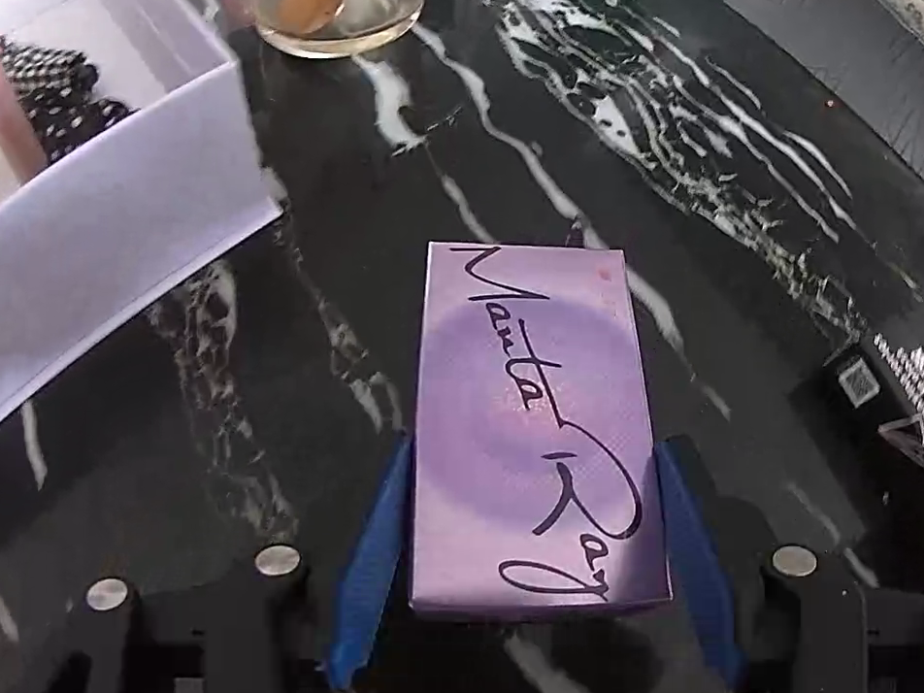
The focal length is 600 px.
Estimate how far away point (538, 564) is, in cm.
10.4
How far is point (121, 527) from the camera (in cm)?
11.4
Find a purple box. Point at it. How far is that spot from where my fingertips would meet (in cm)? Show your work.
Where the fingertips would meet: at (528, 446), depth ≈ 13.1 cm
Purple box: at (534, 473), depth ≈ 11.4 cm
Forward = object depth − fingertip depth = 11.4 − 13.1 = -1.7 cm
Right of the fingertips ≈ 0.1 cm
Down from the fingertips ≈ 0.1 cm
Distance = √(forward² + right² + down²) = √((-1.7)² + 0.1² + 0.1²) = 1.7 cm
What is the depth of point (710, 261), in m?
0.188
